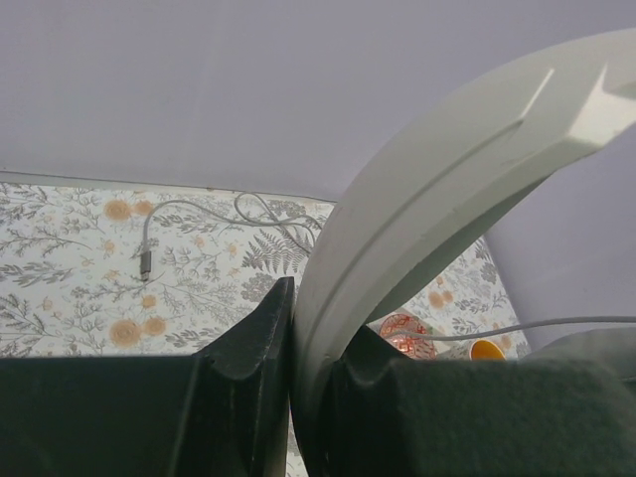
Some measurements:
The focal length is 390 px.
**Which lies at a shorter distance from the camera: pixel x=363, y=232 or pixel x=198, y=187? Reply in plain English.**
That's pixel x=363, y=232.

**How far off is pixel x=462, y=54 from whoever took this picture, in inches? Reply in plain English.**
Somewhere near 23.1 inches.

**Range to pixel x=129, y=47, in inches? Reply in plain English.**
Around 18.4 inches.

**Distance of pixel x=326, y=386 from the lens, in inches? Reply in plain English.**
3.4 inches, roughly.

